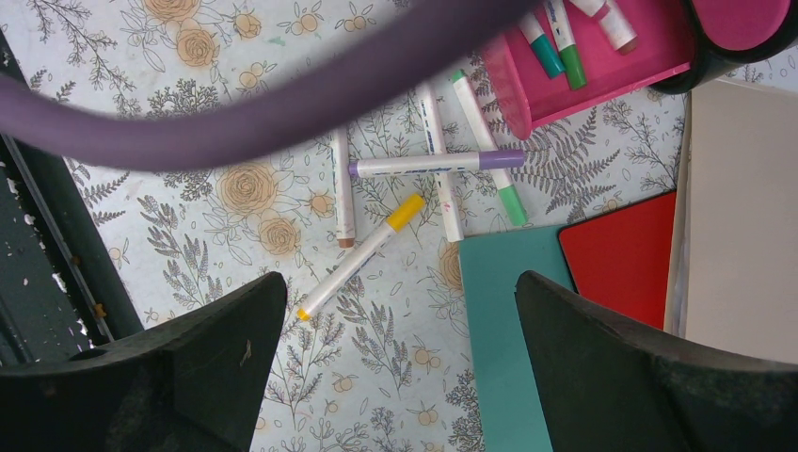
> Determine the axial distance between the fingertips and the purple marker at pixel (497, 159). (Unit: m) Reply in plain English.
Moving straight along its axis, the tool tip reaches the level of the purple marker at pixel (497, 159) after 0.136 metres.
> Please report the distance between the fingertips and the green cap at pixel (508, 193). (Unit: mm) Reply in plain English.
The gap between the jaw tips and the green cap at pixel (508, 193) is about 177 millimetres.
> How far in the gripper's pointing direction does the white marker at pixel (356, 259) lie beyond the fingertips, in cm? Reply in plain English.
Along the gripper's pointing direction, the white marker at pixel (356, 259) lies ahead of the fingertips by 9.1 centimetres.
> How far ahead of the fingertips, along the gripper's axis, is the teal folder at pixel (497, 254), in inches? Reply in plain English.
Along where the gripper points, the separation between its tips and the teal folder at pixel (497, 254) is 4.0 inches.
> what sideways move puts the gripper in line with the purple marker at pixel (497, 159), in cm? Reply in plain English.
Taken left-right from the claw, the purple marker at pixel (497, 159) is located 6.6 centimetres to the right.
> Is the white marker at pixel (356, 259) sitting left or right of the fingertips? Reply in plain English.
The side of the gripper that the white marker at pixel (356, 259) is on is the left.
